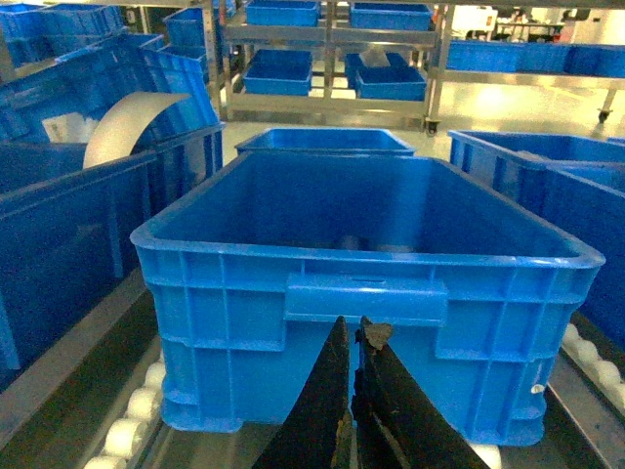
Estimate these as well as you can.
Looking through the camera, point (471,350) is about 279 mm away.
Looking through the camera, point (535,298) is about 257 mm away.
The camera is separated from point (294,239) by 683 mm.
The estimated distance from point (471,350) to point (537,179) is 453 mm.
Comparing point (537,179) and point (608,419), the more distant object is point (537,179).
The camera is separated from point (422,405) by 73 mm.
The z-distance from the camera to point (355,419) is 85 mm.
